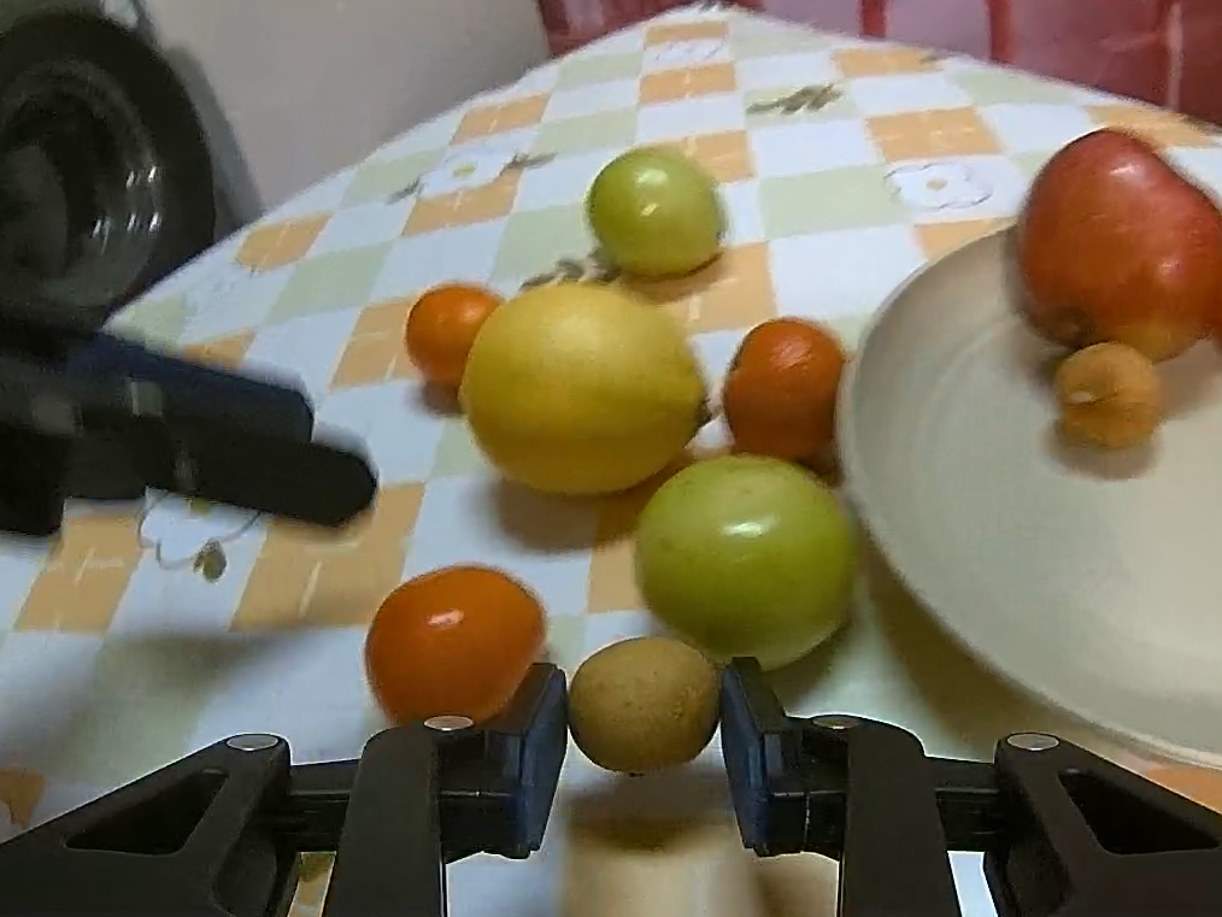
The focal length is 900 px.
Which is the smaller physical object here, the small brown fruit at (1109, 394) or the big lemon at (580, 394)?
The small brown fruit

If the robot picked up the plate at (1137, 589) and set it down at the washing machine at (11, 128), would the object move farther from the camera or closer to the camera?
Farther

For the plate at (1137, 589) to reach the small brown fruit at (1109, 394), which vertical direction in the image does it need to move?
Up

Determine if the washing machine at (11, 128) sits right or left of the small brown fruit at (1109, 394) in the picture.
Left

